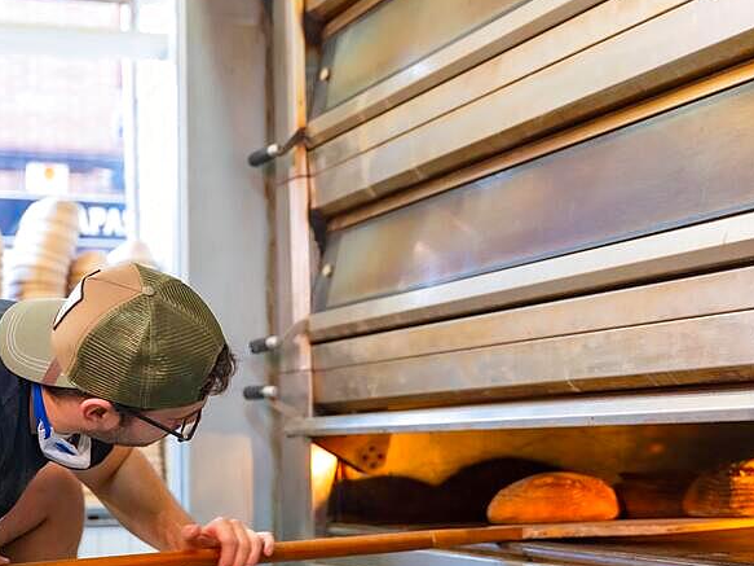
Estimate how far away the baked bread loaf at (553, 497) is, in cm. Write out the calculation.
Opposite edges: (486, 508), (619, 503)
Actual size ≈ 26.3 cm
Size in the image = √((619 - 486)² + (508 - 503)²) = 133 px
Focal length ≈ 1280 px
Depth = focal length × actual size / size in the image = 1280 × 26.3 / 133 = 253.1 cm
